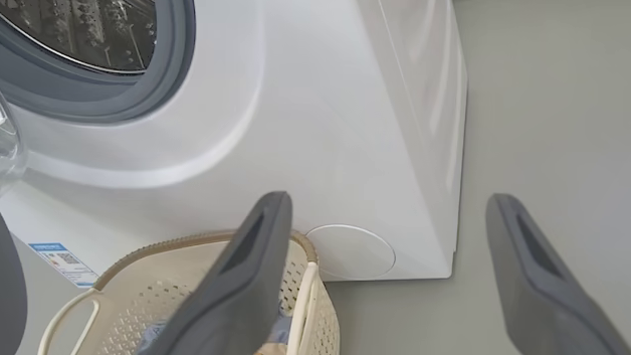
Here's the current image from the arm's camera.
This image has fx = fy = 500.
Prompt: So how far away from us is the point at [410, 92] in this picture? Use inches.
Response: 17.9 inches, roughly.

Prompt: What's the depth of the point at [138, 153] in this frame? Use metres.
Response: That's 0.558 metres.

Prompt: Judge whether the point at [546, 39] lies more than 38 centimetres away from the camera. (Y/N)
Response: Y

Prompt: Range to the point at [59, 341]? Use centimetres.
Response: 56.2 centimetres, roughly.

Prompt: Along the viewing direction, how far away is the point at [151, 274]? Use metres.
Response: Depth: 0.634 metres.

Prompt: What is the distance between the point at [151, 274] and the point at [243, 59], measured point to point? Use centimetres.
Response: 32.9 centimetres or so.

